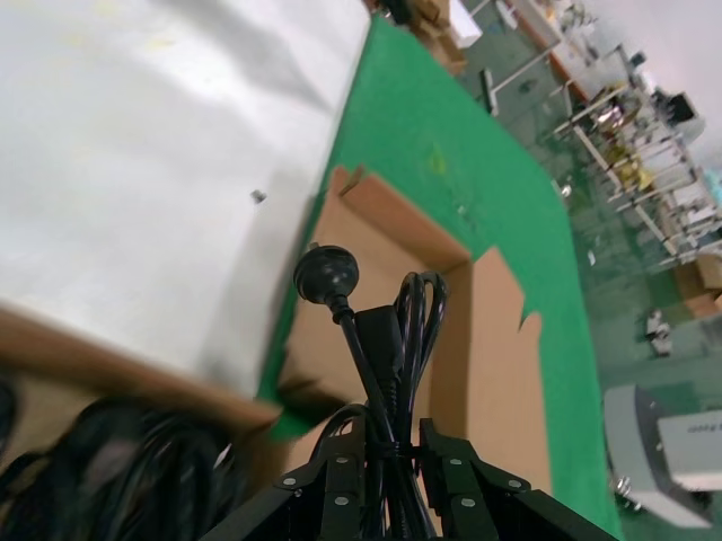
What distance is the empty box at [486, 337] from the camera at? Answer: 0.52 meters
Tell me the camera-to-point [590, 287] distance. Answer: 3.14 meters
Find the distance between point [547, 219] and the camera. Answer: 0.90 meters
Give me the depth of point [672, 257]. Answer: 4.81 meters
